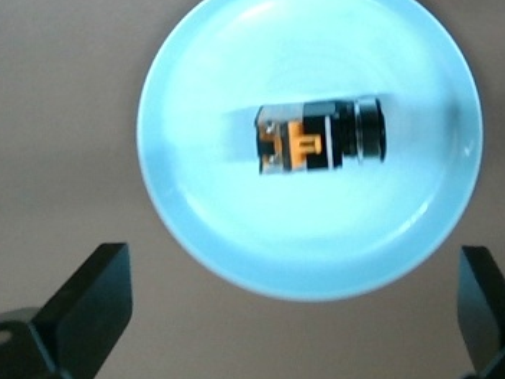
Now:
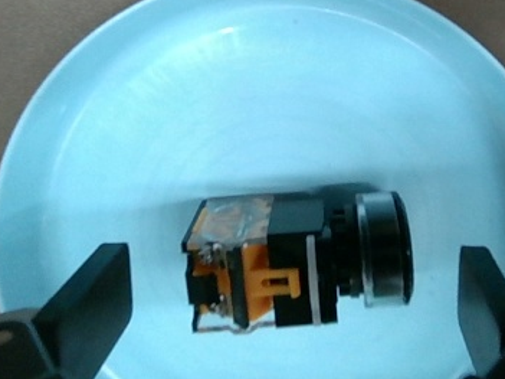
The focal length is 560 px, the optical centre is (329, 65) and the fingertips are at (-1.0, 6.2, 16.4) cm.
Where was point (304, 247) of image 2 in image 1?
[323, 123]
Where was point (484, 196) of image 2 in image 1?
[432, 107]
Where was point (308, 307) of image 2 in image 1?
[326, 158]
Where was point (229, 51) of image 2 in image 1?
[277, 15]
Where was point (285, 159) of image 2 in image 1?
[312, 80]
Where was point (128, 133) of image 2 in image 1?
[217, 63]
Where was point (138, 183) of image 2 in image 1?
[223, 94]
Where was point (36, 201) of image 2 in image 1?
[164, 102]
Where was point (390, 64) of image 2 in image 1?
[376, 23]
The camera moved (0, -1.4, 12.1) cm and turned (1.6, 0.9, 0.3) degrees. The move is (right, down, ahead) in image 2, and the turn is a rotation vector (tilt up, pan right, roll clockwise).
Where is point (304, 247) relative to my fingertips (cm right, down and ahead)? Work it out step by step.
Same point in image 1: (323, 123)
Lens distortion: small
Without the rotation = (323, 123) rotated by (-1.6, -0.9, -0.3) degrees = (315, 139)
Disparity in y = 139 - 247 = -108 px
Pixels from centre = 139 - 65 = 74 px
Depth = (focal length × move down - pixels from centre × move ahead) / disparity = (560 × (-1.4) - 74 × 12.1) / (-108) = (-784 - 895.4) / (-108) = -1679.4 / (-108) = 15.6 cm
Right of the camera = (x - centre x) × depth / focal length = (304 - 329) × 15.6 / 560 = -0.7 cm
Down from the camera = (y - centre y) × depth / focal length = (247 - 65) × 15.6 / 560 = 5.1 cm
Offset = (right, down, depth) - fingertips = (-0.7, 5.1, 15.6) - (-1.0, 6.2, 16.4) = (0.3, -1.1, -0.8) cm
If I closed now, would that point be between the fingertips? maybe
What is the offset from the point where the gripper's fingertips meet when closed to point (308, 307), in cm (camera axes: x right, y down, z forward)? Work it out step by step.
Same point in image 1: (326, 158)
Lens distortion: small
Without the rotation = (326, 158) rotated by (-1.6, -0.9, -0.3) degrees = (318, 174)
Disparity in y = 174 - 307 = -133 px
Pixels from centre = 174 - 65 = 109 px
Depth = (focal length × move down - pixels from centre × move ahead) / disparity = (560 × (-1.4) - 109 × 12.1) / (-133) = (-784 - 1318.9) / (-133) = -2102.9 / (-133) = 15.8 cm
Right of the camera = (x - centre x) × depth / focal length = (308 - 329) × 15.8 / 560 = -0.6 cm
Down from the camera = (y - centre y) × depth / focal length = (307 - 65) × 15.8 / 560 = 6.8 cm
Offset = (right, down, depth) - fingertips = (-0.6, 6.8, 15.8) - (-1.0, 6.2, 16.4) = (0.4, 0.6, -0.6) cm
If I closed now, would that point be between the fingertips? yes
